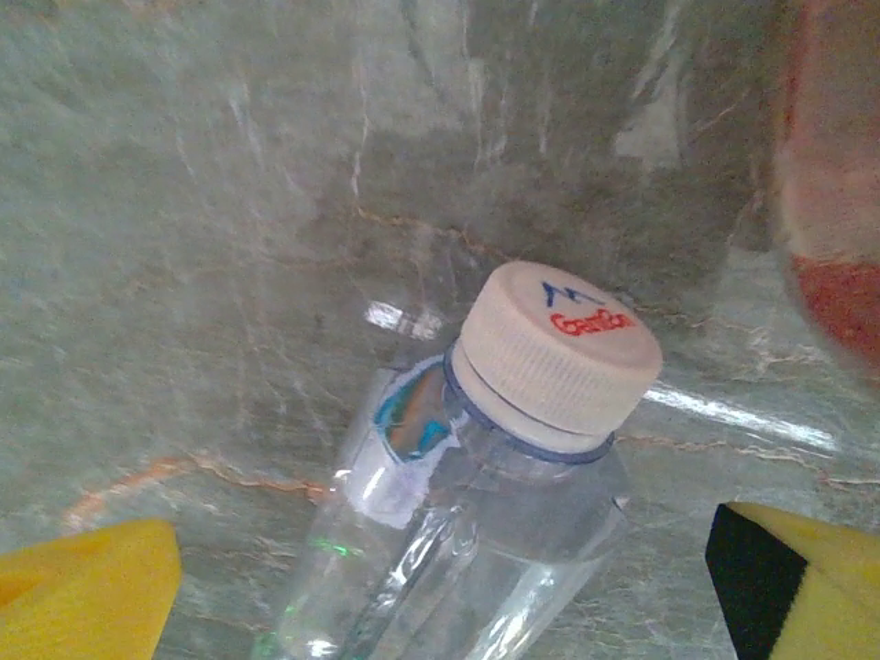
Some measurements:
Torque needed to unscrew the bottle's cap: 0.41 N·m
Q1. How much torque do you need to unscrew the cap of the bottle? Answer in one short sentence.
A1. Unscrewing the cap needs a torque of 0.41 N·m.

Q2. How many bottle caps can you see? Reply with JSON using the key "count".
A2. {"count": 1}

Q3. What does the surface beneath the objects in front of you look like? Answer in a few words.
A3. Grey-green veined marble

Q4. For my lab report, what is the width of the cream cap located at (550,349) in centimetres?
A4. 3.0 centimeters.

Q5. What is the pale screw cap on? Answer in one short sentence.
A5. The cap is on the neck of a clear plastic bottle.

